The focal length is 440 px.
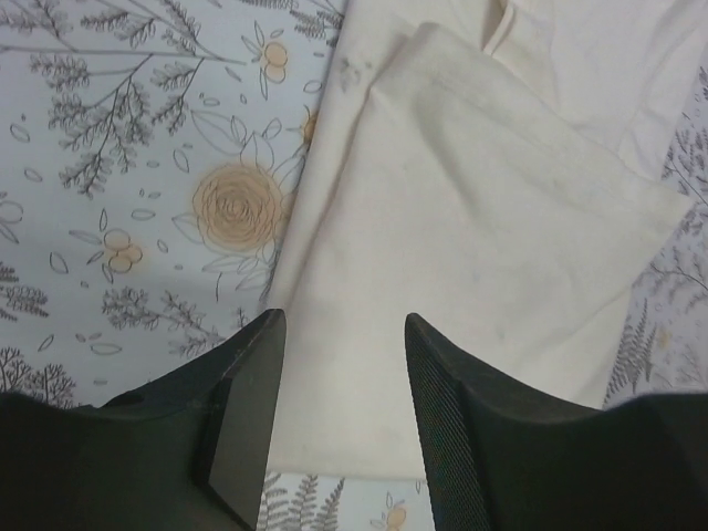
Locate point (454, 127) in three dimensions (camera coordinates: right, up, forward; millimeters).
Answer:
(55, 72, 220)

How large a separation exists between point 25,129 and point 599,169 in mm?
288

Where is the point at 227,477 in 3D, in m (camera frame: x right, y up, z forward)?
(-0.022, -0.040, 0.082)

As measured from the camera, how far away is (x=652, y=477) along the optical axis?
0.110ft

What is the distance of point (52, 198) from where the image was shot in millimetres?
164

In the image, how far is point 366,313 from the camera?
0.211 meters

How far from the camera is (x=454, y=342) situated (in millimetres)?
230

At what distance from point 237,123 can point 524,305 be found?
0.183m

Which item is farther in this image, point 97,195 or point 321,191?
point 321,191

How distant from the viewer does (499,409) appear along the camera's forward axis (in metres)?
0.067

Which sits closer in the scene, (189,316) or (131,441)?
(131,441)

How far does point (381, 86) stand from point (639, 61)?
0.716ft

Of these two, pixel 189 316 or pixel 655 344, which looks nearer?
pixel 189 316

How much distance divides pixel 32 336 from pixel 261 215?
0.337ft

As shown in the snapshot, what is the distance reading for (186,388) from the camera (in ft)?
0.263

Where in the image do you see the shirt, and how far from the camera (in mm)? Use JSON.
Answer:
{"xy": [487, 221], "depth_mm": 238}

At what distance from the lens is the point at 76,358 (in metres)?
0.173

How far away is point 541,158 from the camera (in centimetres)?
24.0
